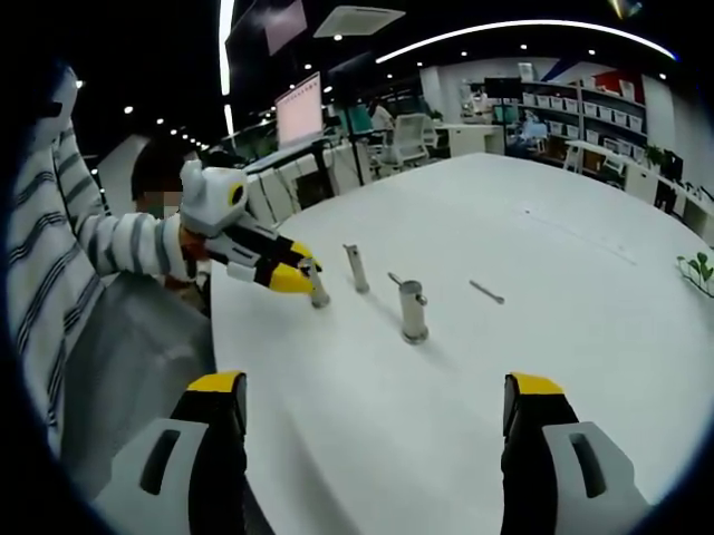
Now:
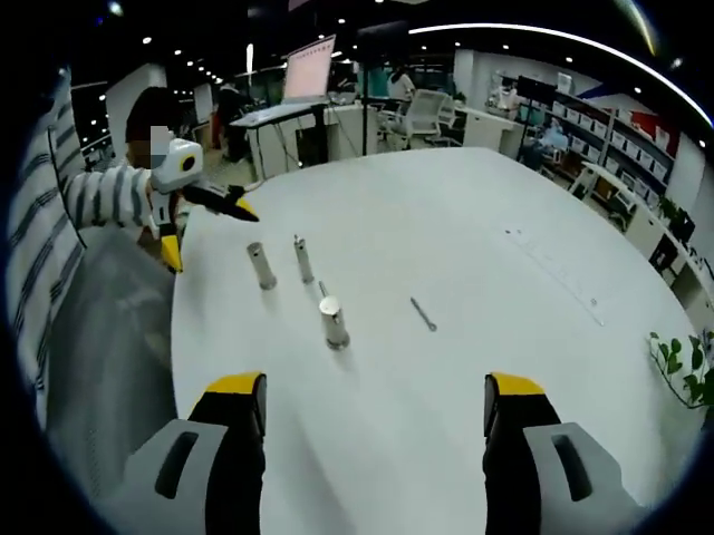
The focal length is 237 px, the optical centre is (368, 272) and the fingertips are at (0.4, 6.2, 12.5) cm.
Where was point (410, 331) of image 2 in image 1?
[480, 308]
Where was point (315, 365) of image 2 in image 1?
[398, 362]
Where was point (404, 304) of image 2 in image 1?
[465, 288]
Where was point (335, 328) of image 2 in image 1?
[418, 314]
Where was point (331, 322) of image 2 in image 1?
[416, 307]
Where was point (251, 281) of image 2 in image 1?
[303, 303]
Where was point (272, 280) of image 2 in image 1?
[326, 298]
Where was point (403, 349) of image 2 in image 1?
[480, 325]
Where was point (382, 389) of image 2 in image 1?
[475, 367]
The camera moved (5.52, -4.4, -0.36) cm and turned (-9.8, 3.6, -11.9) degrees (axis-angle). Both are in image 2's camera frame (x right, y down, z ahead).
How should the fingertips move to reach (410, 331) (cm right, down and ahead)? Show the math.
In image 1: (480, 308)
Lens distortion: too large to triangulate
Depth by eye: about 25.5 cm
Right of the camera: about 4.7 cm
Down from the camera: about 6.5 cm
From the fingertips = (right, down, depth) - fingertips = (4.7, 6.5, 25.5) - (0.4, 6.2, 12.5) = (4.3, 0.3, 13.0) cm
Is that point where the fingertips would close? no
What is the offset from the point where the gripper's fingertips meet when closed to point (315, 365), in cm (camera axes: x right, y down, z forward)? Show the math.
In image 1: (398, 362)
Lens distortion: too large to triangulate
Depth by eye: about 22.5 cm
Right of the camera: about -5.4 cm
Down from the camera: about 9.4 cm
From the fingertips = (right, down, depth) - fingertips = (-5.4, 9.4, 22.5) - (0.4, 6.2, 12.5) = (-5.8, 3.2, 10.0) cm
Is that point where the fingertips would close? no
